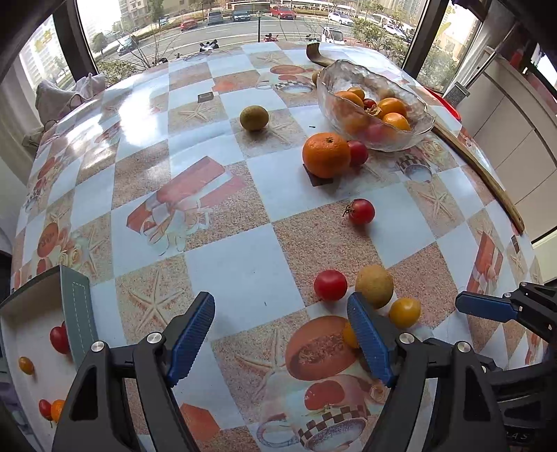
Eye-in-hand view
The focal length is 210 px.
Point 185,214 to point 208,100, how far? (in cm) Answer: 15.8 centimetres
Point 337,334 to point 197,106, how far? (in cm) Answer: 26.7 centimetres
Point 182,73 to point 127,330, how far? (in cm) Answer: 35.1 centimetres
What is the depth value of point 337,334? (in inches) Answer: Roughly 5.0 inches from the viewpoint.
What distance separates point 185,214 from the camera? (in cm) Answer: 15.2 centimetres or so.
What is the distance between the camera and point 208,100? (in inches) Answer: About 8.2 inches from the camera.
